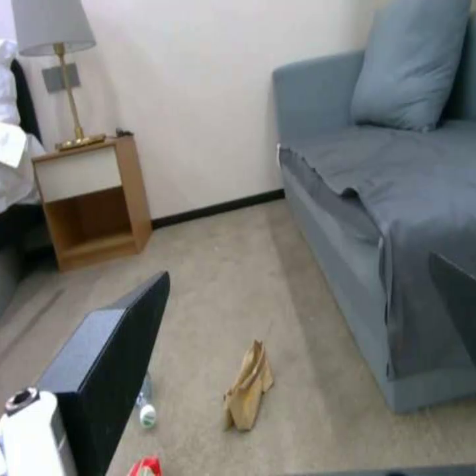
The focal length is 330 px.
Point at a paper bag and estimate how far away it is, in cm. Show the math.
Location: (248, 390)
Opposite edges: (234, 381), (263, 394)
Size in the image = √((263 - 234)² + (394 - 381)²) = 32 px
Actual size ≈ 7.0 cm
Depth = focal length · actual size / size in the image = 330 · 7.0 / 32 = 72.2 cm
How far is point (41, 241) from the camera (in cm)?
183.1
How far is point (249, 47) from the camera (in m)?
1.84
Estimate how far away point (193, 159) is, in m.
1.94
